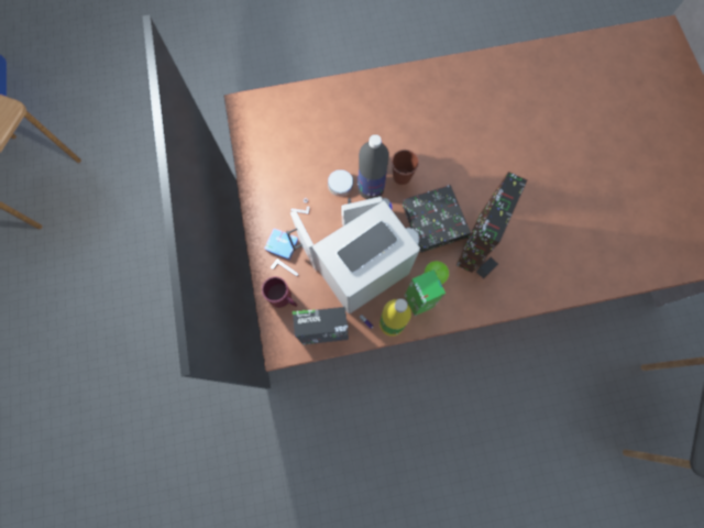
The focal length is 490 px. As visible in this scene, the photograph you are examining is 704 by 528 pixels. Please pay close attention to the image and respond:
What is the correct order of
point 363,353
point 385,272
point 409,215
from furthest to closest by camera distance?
point 363,353, point 409,215, point 385,272

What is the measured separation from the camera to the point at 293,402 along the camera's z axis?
6.992 feet

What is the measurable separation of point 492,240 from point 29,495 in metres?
2.14

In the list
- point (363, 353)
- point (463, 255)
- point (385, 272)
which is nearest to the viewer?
point (385, 272)

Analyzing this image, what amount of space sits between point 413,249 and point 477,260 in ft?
0.79

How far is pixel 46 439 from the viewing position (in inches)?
82.35

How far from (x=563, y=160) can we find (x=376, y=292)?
79.9 cm

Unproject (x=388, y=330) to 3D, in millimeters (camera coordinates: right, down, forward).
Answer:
(106, 191, 1393)

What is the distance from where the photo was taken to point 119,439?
6.860ft

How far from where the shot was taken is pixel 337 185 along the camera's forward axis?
5.200 ft

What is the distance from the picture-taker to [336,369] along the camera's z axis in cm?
216.9

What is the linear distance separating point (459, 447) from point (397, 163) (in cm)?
125.2

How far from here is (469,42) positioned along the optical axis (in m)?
2.64

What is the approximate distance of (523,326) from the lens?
7.282 ft

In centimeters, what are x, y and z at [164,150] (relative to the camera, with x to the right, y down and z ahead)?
(-47.7, -28.9, 123.6)

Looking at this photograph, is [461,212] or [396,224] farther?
[461,212]

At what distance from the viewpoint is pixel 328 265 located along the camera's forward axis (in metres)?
1.28

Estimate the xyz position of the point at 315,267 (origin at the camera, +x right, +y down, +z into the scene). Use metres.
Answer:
(-0.114, 0.012, 1.500)

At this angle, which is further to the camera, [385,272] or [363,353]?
[363,353]

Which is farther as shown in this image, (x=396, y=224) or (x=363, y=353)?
(x=363, y=353)

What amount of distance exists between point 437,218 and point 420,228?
63mm

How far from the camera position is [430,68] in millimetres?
1747

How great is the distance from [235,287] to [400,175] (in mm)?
743
